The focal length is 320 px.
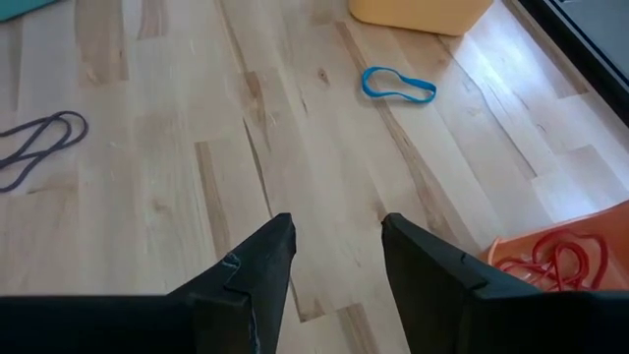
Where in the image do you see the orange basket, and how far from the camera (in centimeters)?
(580, 236), 22.8 centimeters

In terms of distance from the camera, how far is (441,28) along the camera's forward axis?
33.4cm

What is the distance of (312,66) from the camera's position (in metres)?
0.310

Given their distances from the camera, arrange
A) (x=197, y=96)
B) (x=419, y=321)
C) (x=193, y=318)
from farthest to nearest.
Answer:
(x=197, y=96), (x=419, y=321), (x=193, y=318)

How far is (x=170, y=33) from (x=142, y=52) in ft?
0.112

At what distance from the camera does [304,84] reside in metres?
0.299

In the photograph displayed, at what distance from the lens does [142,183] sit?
0.242 metres

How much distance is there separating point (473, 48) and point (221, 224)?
1.033ft

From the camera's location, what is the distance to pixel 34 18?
0.997 feet

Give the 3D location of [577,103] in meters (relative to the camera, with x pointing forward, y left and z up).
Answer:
(0.321, -0.268, 0.072)

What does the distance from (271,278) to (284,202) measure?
0.175 meters

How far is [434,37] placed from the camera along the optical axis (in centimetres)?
34.5

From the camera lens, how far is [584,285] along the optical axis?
0.233 meters

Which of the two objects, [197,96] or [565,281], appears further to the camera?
[197,96]

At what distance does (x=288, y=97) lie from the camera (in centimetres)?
29.0

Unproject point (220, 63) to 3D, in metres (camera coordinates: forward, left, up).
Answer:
(0.301, 0.088, 0.105)

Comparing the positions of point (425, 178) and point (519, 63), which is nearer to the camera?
point (425, 178)

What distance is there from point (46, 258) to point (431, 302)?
0.250 meters
